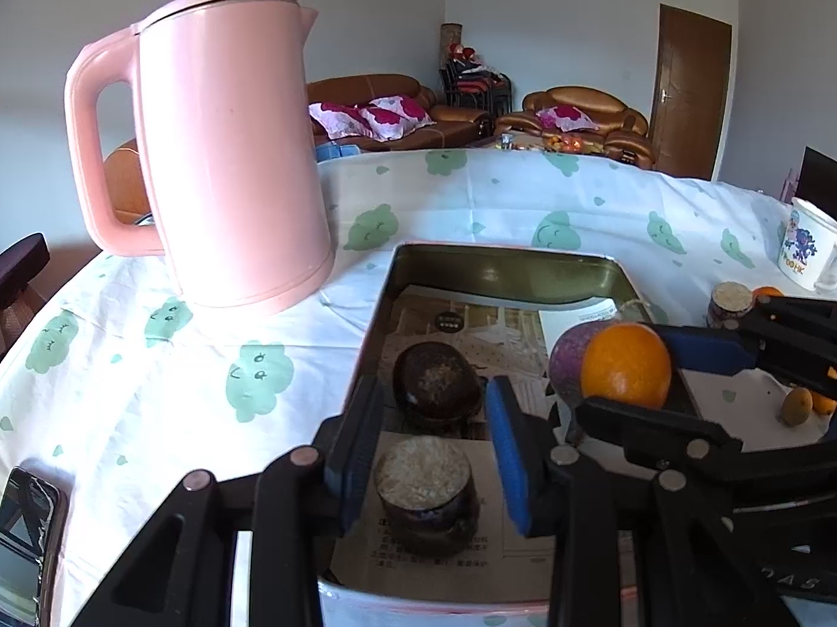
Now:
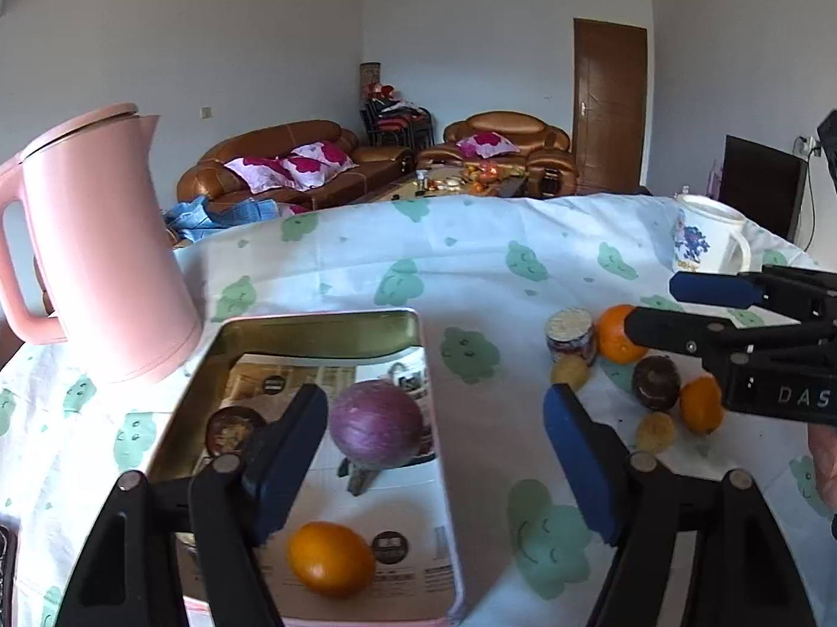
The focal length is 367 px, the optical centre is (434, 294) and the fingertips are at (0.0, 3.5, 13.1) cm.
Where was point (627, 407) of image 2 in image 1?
[771, 382]
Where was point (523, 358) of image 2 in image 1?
[687, 322]
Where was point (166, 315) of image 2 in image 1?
[305, 233]
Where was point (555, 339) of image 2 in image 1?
[723, 308]
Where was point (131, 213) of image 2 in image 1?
[283, 107]
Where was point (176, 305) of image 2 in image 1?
[315, 224]
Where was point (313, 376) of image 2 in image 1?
[494, 316]
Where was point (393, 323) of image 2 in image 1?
[582, 270]
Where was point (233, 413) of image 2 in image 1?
[434, 349]
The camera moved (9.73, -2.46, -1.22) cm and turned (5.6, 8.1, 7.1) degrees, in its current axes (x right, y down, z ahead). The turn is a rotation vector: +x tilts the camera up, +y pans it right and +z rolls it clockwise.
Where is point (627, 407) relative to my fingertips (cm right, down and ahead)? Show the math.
Same point in image 1: (771, 382)
Lens distortion: too large to triangulate
Depth: about 22.0 cm
Right of the camera: about 13.4 cm
Down from the camera: about 7.8 cm
Offset = (right, down, depth) - fingertips = (13.4, 7.8, 22.0) - (0.0, 3.5, 13.1) = (13.4, 4.3, 8.9) cm
Between the fingers? no
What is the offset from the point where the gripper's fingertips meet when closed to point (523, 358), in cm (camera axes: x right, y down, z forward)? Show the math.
Same point in image 1: (687, 322)
Lens distortion: too large to triangulate
Depth: about 27.2 cm
Right of the camera: about 6.8 cm
Down from the camera: about 4.9 cm
Offset = (right, down, depth) - fingertips = (6.8, 4.9, 27.2) - (0.0, 3.5, 13.1) = (6.8, 1.4, 14.1) cm
Between the fingers? no
